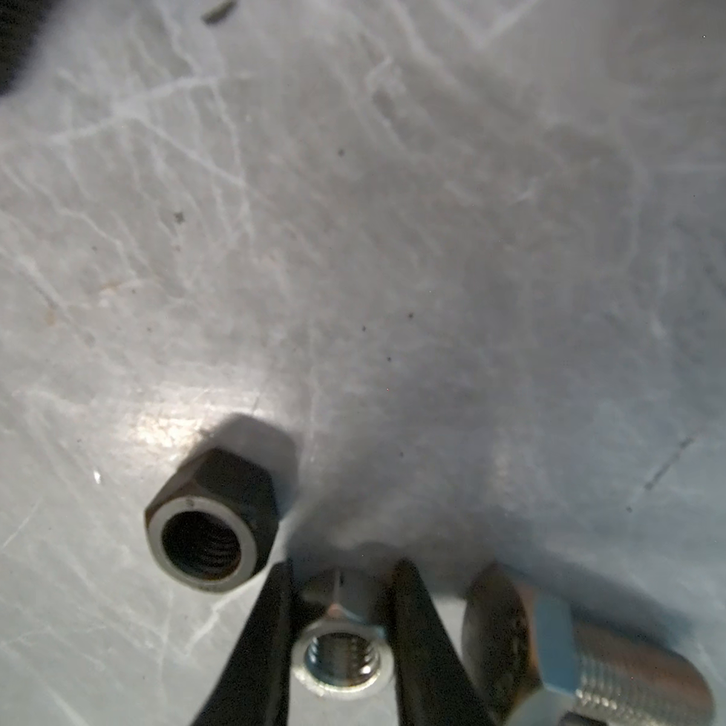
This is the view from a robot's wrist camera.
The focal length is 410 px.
- So in this shot, is the black nut at (222, 558) right or left of the silver nut at (343, 654)?
(A) right
(B) left
- (B) left
- Is the width of the black nut at (222, 558) shorter than 1 centimetre?
(A) No
(B) Yes
- (A) No
